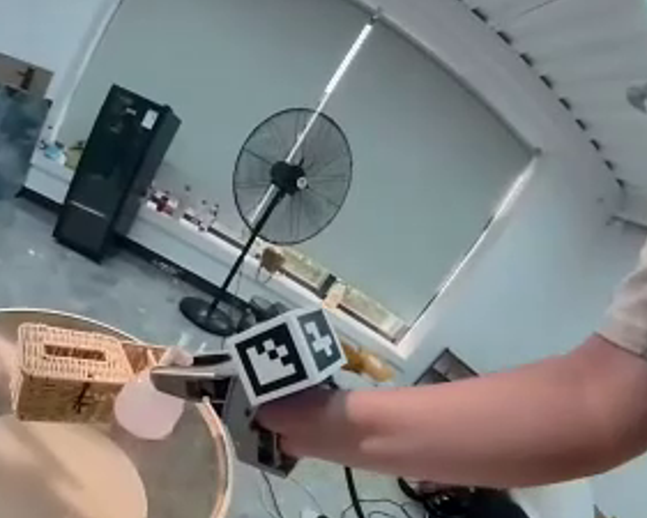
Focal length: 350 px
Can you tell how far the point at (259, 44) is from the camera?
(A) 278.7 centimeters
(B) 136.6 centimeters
(A)
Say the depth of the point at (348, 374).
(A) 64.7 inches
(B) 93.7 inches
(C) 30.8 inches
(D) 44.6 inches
(B)
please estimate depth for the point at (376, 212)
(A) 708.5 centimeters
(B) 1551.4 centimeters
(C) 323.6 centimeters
(C)
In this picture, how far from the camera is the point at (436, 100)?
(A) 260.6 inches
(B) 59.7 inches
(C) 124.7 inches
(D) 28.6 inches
(C)
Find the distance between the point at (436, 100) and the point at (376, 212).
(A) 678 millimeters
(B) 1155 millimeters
(B)
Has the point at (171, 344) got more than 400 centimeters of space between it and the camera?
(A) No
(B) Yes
(A)
